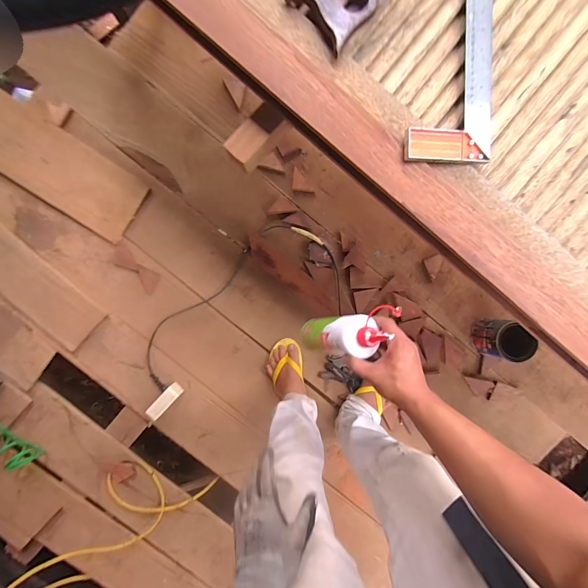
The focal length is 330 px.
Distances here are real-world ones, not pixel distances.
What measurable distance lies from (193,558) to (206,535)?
88 millimetres

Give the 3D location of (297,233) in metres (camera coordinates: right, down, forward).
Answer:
(0.009, -0.172, 0.925)

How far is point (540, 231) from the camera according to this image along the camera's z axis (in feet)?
1.541

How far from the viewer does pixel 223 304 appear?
3.163 ft

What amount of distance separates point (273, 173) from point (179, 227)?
0.308m

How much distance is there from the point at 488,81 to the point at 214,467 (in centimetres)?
112.4

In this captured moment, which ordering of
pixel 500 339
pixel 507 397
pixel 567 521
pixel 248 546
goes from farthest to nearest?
pixel 507 397
pixel 500 339
pixel 248 546
pixel 567 521

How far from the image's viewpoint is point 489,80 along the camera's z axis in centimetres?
45.3

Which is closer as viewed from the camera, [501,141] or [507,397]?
[501,141]

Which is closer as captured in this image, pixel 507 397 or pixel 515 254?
pixel 515 254

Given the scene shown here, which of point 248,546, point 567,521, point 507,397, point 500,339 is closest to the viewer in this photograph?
point 567,521

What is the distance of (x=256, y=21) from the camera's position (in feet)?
1.436

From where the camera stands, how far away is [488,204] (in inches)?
18.27

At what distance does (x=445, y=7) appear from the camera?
1.483ft

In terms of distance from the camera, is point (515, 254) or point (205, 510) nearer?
point (515, 254)

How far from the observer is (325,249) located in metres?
0.938

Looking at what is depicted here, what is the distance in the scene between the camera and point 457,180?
0.458 metres

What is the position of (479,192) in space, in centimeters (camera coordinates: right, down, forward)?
(26.3, -14.4, 46.3)

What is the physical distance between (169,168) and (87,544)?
1183mm

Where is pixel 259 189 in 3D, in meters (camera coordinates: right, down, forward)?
(-0.096, -0.295, 0.920)

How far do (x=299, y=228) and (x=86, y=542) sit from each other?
1.181 metres

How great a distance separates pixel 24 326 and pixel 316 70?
40.92 inches

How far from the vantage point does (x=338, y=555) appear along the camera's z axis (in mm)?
483
